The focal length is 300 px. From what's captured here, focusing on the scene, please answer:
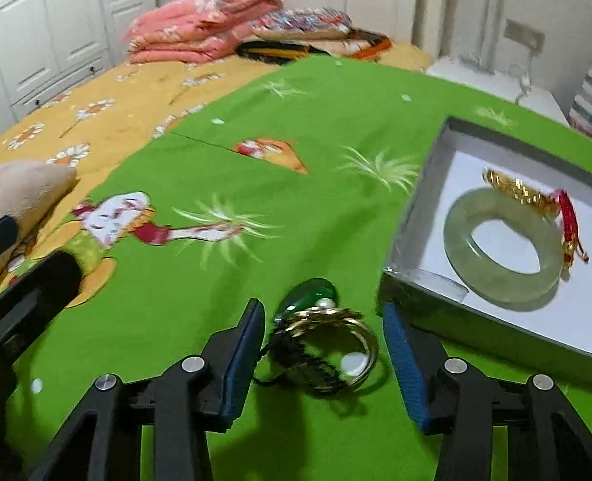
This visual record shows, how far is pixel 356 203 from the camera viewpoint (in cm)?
19.1

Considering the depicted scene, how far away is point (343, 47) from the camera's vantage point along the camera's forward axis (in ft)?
2.902

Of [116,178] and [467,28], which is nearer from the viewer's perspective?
[116,178]

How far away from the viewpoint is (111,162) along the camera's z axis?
57.3cm

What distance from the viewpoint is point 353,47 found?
90.4cm

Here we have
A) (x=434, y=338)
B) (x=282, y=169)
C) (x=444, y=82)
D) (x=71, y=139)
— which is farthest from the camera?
(x=71, y=139)

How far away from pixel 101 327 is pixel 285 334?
0.372 feet

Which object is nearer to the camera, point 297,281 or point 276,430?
point 276,430

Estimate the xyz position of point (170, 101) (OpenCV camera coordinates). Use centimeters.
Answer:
(-38.2, -40.7, 78.1)

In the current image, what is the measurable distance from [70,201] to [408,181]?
616mm

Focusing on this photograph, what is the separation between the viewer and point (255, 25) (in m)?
0.925

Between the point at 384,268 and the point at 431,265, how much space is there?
52 millimetres

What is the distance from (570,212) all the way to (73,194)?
2.443ft

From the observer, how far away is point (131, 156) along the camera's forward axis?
259 mm

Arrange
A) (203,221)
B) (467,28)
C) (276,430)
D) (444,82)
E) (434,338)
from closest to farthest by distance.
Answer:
(434,338)
(276,430)
(203,221)
(444,82)
(467,28)

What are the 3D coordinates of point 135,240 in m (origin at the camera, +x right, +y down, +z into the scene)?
(-0.108, 0.001, 0.185)

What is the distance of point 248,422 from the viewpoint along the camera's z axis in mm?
112

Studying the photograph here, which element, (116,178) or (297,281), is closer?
(297,281)

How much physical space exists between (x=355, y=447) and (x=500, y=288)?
4.05 inches

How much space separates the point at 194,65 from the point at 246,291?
122.0 cm

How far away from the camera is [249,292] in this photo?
0.154 m

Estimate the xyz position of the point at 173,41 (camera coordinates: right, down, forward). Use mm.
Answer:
(-566, -873, 1059)

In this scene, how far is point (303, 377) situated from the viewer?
114mm
